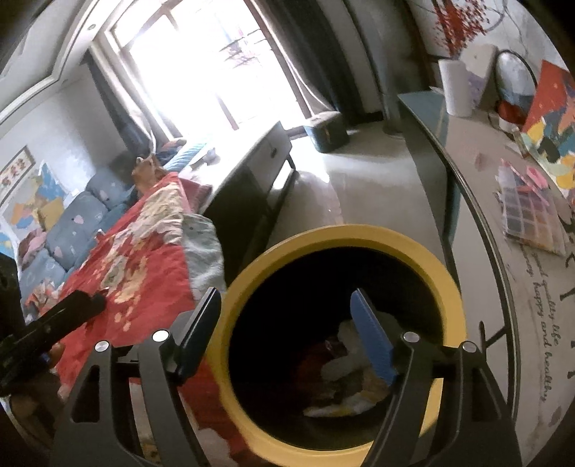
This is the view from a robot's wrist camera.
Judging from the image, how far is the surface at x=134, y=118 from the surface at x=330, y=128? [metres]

2.25 m.

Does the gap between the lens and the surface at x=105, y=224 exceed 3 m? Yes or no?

No.

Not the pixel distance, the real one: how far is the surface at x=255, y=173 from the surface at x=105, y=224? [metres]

1.82 m.

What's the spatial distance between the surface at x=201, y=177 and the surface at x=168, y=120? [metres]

1.96 m.

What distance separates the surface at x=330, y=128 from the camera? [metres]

1.43 m.

